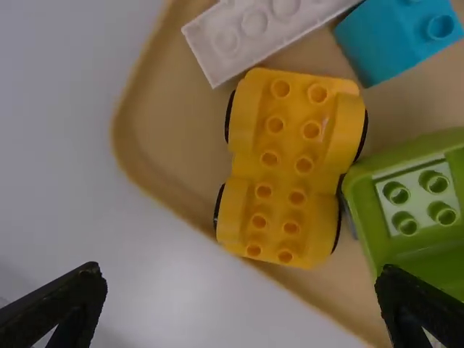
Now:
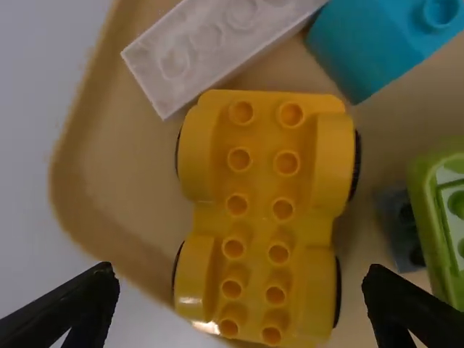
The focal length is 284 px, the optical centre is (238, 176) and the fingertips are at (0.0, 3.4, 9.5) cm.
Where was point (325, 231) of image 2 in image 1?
[333, 184]
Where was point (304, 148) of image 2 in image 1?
[325, 120]
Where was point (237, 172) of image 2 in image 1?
[272, 134]
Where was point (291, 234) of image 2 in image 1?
[307, 184]
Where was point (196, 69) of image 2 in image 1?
[244, 49]
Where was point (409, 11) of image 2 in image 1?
[416, 24]
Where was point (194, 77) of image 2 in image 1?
[242, 55]
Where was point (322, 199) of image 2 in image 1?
[333, 160]
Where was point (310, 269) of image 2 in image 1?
[319, 210]
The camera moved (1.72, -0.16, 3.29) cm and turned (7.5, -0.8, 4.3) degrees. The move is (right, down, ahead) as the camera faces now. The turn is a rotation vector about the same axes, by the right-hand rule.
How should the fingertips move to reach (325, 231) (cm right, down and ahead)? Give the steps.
In image 1: (333, 184)
Lens distortion: small
With the camera's turn undone = (333, 184) rotated by (-7.5, 0.8, -4.3) degrees = (340, 214)
Shift in y = 214 - 231 = -17 px
Pixels from centre = 214 - 176 = 38 px
Depth = (focal length * move down - pixels from centre * move ahead) / shift = (284 * (-0.16) - 38 * 3.29) / (-17) = (-45.44 - 125.02) / (-17) = -170.46 / (-17) = 10.0 cm
Right of the camera = (x - centre x) * depth / focal length = (325 - 238) * 10.0 / 284 = 3.1 cm
Down from the camera = (y - centre y) * depth / focal length = (231 - 176) * 10.0 / 284 = 1.9 cm
From the fingertips = (right, down, depth) - fingertips = (3.1, 1.9, 10.0) - (0.0, 3.4, 9.5) = (3.1, -1.5, 0.5) cm
Between the fingers? maybe
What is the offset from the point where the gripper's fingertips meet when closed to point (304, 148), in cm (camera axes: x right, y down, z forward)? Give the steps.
In image 1: (325, 120)
Lens distortion: small
With the camera's turn undone = (325, 120) rotated by (-7.5, 0.8, -4.3) degrees = (325, 151)
Shift in x = 325 - 304 = 21 px
Pixels from centre = 325 - 238 = 87 px
Depth = (focal length * move right - pixels from centre * move ahead) / shift = (284 * 1.72 - 87 * 3.29) / 21 = (488.48 - 286.23) / 21 = 202.25 / 21 = 9.6 cm
Right of the camera = (x - centre x) * depth / focal length = (304 - 238) * 9.6 / 284 = 2.2 cm
Down from the camera = (y - centre y) * depth / focal length = (148 - 176) * 9.6 / 284 = -0.9 cm
From the fingertips = (right, down, depth) - fingertips = (2.2, -0.9, 9.6) - (0.0, 3.4, 9.5) = (2.2, -4.3, 0.1) cm
Between the fingers? no
